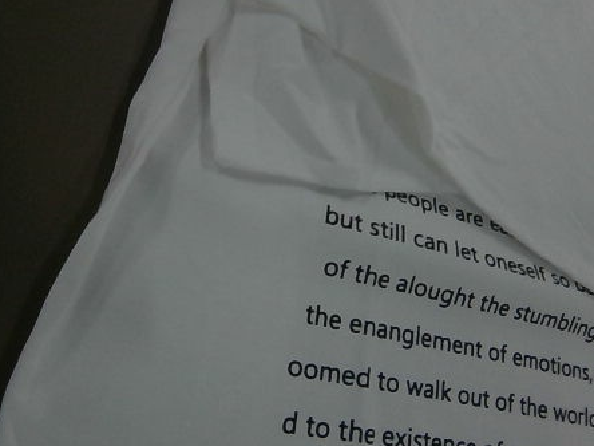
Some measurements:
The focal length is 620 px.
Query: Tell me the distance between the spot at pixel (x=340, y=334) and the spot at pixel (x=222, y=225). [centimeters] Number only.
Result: 7.0
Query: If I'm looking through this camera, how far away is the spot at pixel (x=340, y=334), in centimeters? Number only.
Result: 27.4
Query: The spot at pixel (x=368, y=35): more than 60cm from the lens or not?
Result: No.
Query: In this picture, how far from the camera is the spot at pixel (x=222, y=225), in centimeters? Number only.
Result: 25.8
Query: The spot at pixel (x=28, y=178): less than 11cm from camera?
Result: No.
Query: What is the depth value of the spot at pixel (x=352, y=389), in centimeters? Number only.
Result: 27.1
